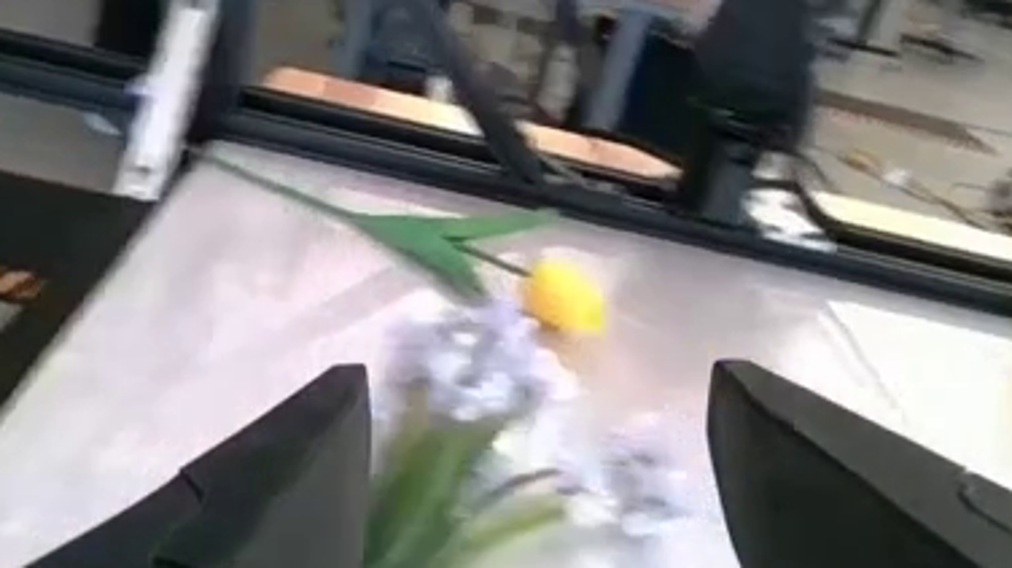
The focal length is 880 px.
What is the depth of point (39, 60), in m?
0.61
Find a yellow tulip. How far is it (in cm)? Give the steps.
Location: (561, 294)
Edges: (523, 296), (601, 296)
Apparent size = 601 - 523 = 78 px
Actual size ≈ 4.2 cm
Depth = focal length × actual size / apparent size = 880 × 4.2 / 78 = 47.4 cm
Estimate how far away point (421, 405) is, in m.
0.35
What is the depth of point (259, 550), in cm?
6.8
